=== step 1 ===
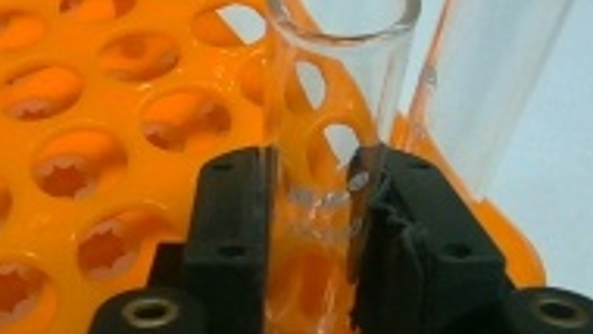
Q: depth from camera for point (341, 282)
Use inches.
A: 3.4
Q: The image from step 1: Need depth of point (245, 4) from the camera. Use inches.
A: 6.3
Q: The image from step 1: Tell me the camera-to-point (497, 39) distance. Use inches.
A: 3.3
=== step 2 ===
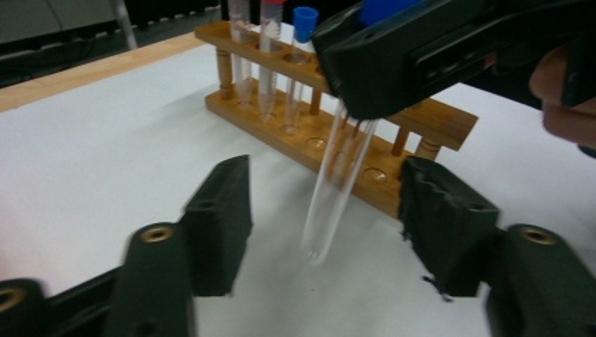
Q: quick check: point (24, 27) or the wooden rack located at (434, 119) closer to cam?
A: wooden rack located at (434, 119)
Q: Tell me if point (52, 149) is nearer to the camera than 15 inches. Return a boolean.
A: True
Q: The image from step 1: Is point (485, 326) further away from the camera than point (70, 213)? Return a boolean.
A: False
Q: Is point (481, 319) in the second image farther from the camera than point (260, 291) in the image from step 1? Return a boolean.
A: True
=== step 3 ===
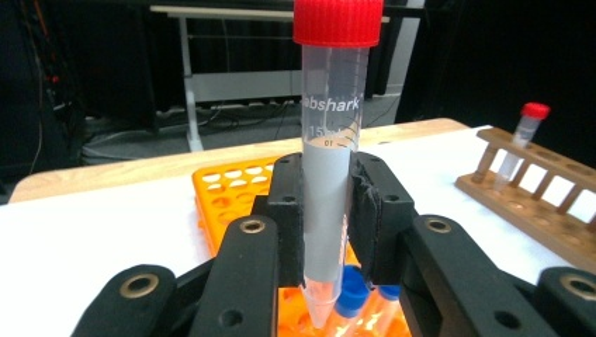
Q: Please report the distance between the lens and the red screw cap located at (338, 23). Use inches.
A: 2.5
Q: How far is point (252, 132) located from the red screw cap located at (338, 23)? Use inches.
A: 74.6
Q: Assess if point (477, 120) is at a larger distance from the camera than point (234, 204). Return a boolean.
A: True
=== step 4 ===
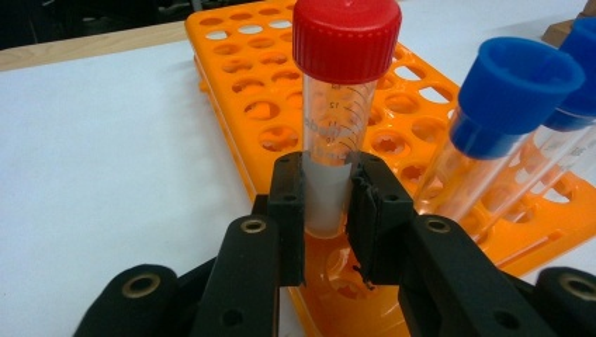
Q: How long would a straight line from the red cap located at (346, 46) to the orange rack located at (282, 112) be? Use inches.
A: 4.1
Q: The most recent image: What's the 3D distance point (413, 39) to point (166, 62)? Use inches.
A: 9.5
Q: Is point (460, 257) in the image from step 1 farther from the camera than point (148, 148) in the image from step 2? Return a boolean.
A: False
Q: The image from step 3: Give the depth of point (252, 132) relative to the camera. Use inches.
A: 75.8
